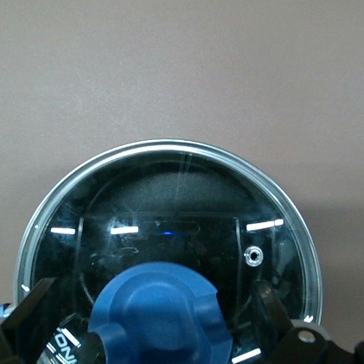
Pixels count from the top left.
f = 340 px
**How far would my fingertips travel in a straight line to get to the blue knob near (x=159, y=311) (m)?**
My estimate: 0.026m.

